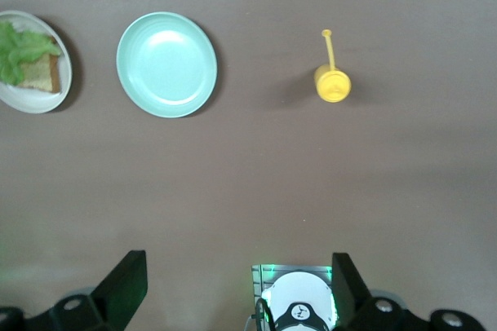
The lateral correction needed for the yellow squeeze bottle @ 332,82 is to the right.
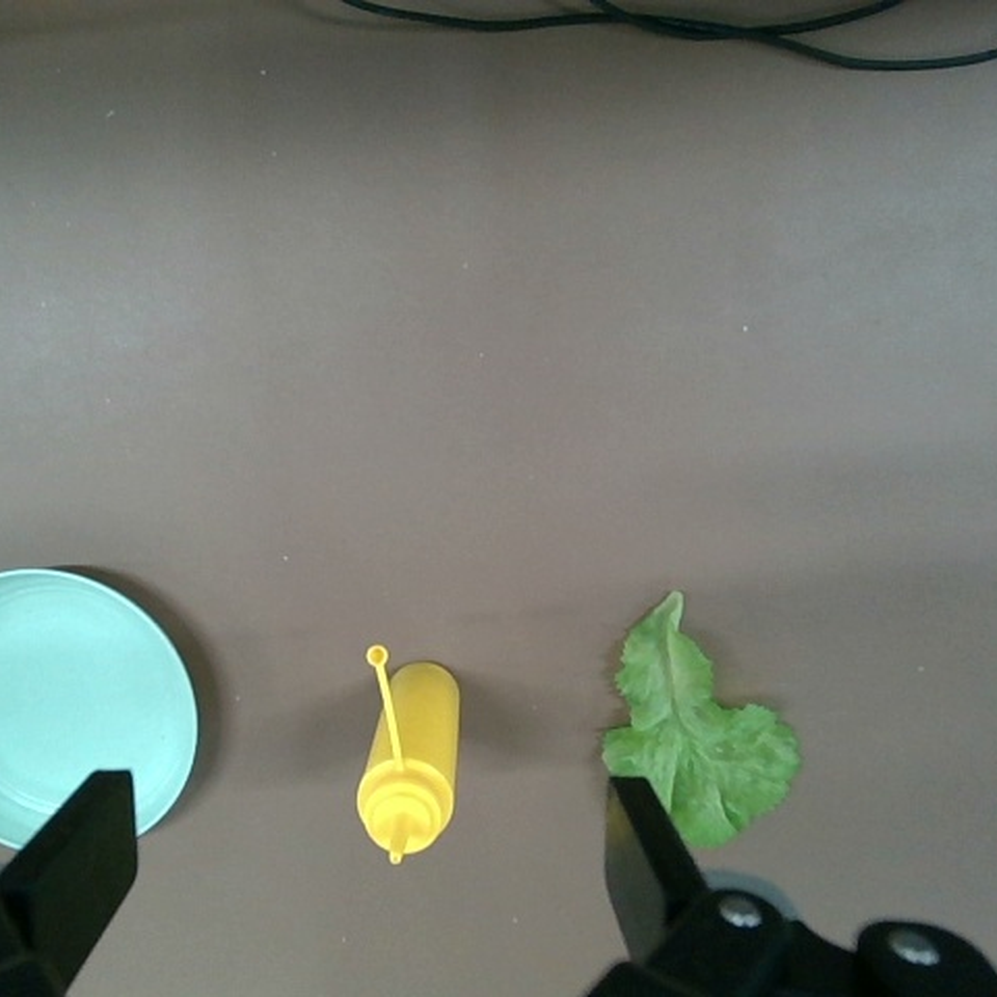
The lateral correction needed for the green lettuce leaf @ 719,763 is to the right.
